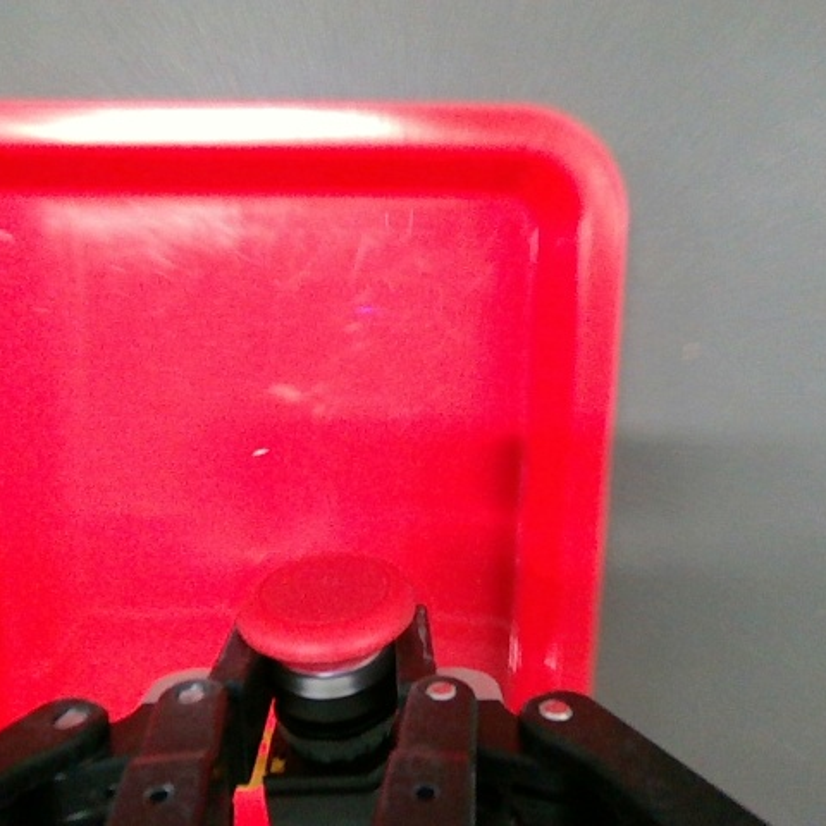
Quick one: the red-capped button narrower than 0.018 meters? Write 1 for yes and 0 for no.
0
Relative to the red tray at (178,348), which way is the red-capped button in the photo: right or left?
Right
Up or down in the image: which way must the red tray at (178,348) move to reach the red-capped button?
Down
If the robot picked up the red-capped button and set it down at the red tray at (178,348), would the object move farther from the camera or closer to the camera?
Farther
